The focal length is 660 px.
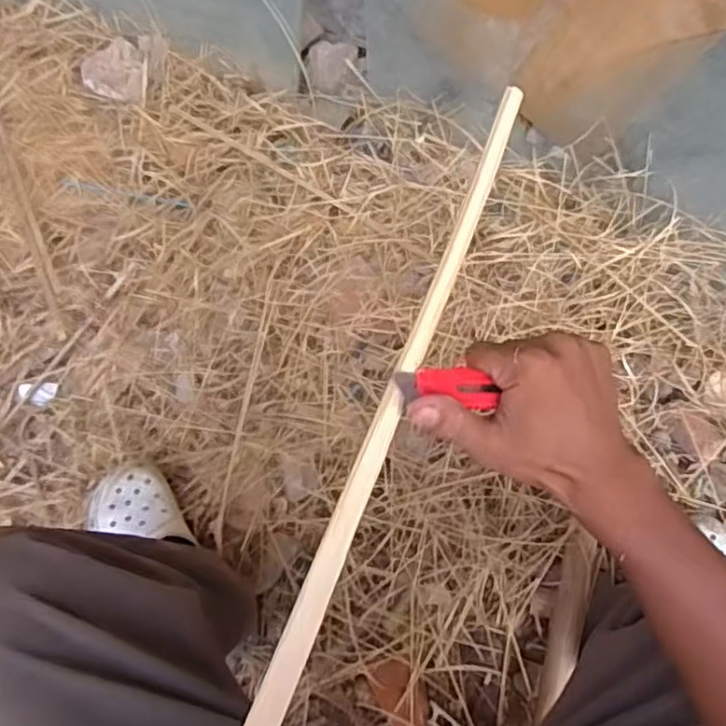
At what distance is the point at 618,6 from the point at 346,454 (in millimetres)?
712

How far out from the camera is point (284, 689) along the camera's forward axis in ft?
0.970

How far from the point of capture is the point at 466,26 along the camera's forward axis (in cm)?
98.4

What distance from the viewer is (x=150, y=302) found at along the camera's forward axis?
3.467 ft

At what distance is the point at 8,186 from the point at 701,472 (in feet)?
3.705

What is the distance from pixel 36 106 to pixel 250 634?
2.977 feet

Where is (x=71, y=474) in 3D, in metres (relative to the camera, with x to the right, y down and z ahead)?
(-0.406, 0.159, 0.984)

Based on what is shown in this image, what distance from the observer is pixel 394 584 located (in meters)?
0.861

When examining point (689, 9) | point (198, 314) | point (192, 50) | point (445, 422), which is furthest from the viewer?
point (192, 50)

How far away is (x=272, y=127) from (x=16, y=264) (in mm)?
451

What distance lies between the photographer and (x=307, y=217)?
1041mm

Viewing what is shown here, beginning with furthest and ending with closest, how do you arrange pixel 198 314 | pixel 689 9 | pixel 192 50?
pixel 192 50 → pixel 198 314 → pixel 689 9

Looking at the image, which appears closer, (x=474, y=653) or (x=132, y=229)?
(x=474, y=653)

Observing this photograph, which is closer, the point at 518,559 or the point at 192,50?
the point at 518,559

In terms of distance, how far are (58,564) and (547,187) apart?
0.832 metres

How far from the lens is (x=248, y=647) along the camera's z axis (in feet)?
2.860

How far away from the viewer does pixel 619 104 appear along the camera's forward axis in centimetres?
98.6

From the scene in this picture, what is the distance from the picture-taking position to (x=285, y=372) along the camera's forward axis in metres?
0.982

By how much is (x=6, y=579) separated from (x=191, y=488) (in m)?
0.491

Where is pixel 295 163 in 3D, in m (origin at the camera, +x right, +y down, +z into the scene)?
(-0.103, -0.320, 1.091)

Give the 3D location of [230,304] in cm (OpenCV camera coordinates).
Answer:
(-18.8, -8.4, 99.2)

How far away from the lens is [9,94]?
3.834ft
